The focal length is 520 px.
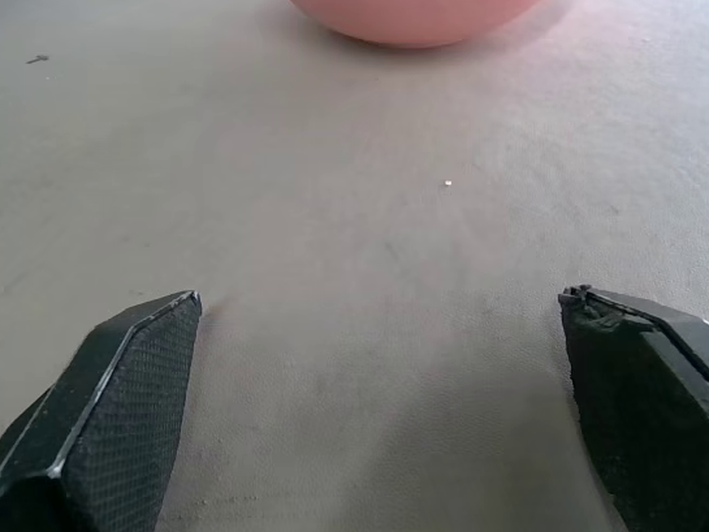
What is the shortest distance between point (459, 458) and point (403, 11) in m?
0.153

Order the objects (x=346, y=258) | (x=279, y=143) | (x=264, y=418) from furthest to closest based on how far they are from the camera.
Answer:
(x=279, y=143), (x=346, y=258), (x=264, y=418)

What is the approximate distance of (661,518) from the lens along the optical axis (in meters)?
0.068

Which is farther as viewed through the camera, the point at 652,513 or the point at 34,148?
the point at 34,148

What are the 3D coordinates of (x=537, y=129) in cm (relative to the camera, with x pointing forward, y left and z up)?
(15.7, -5.6, 4.2)

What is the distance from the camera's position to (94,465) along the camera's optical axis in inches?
2.29

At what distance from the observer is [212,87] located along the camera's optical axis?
0.599 feet

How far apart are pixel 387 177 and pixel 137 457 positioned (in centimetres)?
9.8

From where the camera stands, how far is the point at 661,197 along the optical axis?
0.133 metres

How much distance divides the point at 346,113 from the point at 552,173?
67 mm

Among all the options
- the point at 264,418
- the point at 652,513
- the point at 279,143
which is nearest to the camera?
the point at 652,513

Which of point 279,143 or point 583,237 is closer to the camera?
point 583,237

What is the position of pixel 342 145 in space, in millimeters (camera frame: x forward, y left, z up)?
(154, 4, 37)

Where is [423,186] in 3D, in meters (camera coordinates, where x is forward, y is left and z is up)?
(0.139, -0.019, 0.022)

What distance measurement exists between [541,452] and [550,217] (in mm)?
62

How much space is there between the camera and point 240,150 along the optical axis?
15.4 cm

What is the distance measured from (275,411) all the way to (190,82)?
139mm

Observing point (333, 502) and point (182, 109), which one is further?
point (182, 109)

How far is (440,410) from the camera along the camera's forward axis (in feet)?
0.312

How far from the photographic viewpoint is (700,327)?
2.91 inches

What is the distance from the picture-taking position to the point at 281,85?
0.182 metres

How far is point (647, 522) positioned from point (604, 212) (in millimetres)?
80

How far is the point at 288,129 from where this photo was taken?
0.161m
